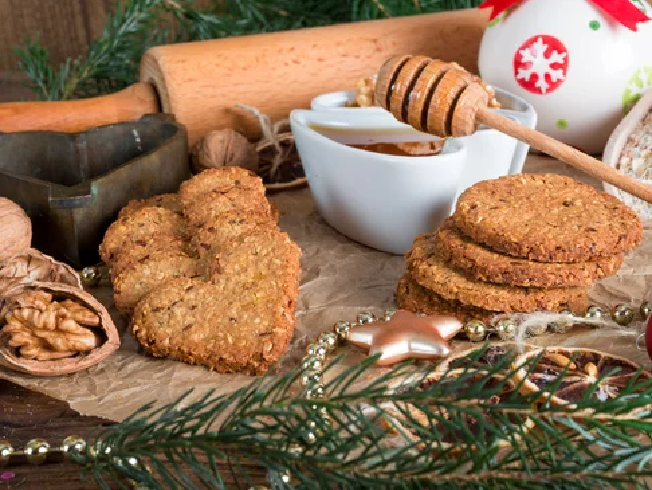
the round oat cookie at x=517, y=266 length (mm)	60
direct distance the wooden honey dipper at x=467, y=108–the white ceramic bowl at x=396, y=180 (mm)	38
